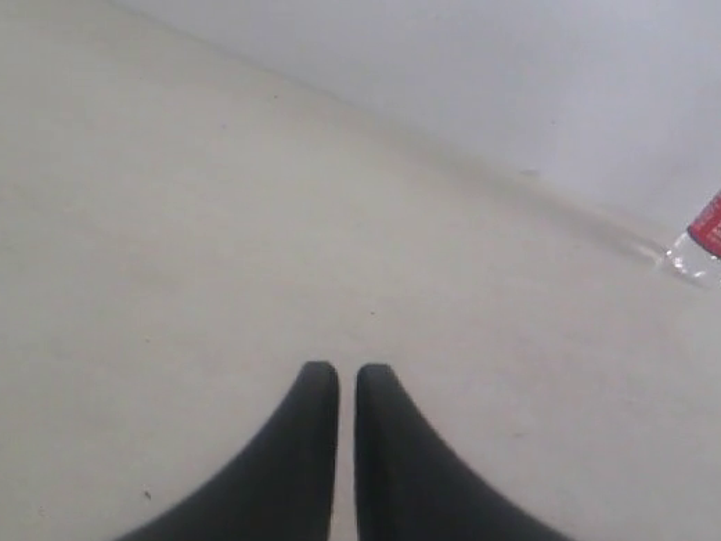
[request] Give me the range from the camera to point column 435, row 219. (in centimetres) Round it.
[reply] Roughly 59 cm.
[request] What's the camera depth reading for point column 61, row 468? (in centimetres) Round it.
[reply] Looks like 29 cm.
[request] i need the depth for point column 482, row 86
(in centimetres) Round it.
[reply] Roughly 69 cm from the viewpoint.
